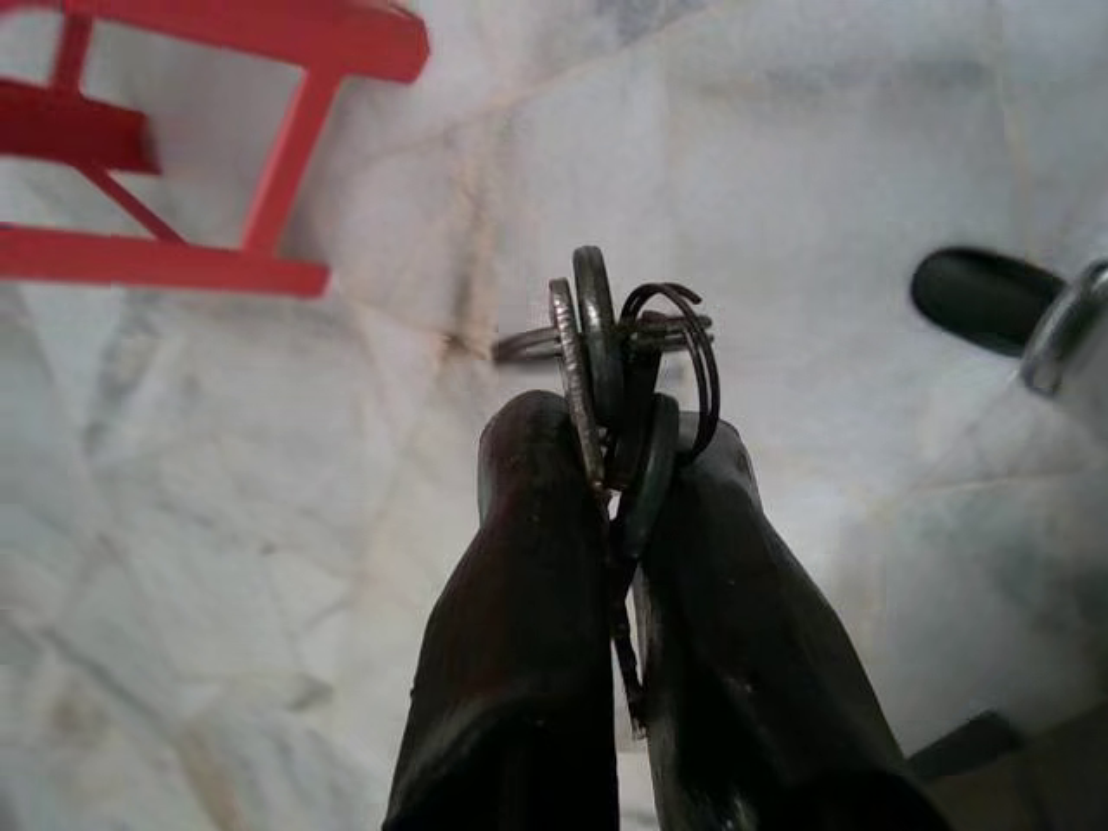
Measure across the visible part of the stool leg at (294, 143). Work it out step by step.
Real size ≈ 19.6 cm
Endpoints: (252, 252), (323, 71)
Size in the image = √((323 - 252)² + (252 - 71)²) = 194 px
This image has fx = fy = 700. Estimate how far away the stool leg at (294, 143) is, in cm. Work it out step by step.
Distance from the camera = focal length · real size / size in the image = 700 · 19.6 / 194 = 70.7 cm
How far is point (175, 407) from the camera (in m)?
1.01
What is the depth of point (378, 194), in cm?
78.3
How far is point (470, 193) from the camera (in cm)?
73.6
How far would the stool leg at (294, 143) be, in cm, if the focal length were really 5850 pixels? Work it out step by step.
Distance from the camera = focal length · real size / size in the image = 5850 · 19.6 / 194 = 591.0 cm
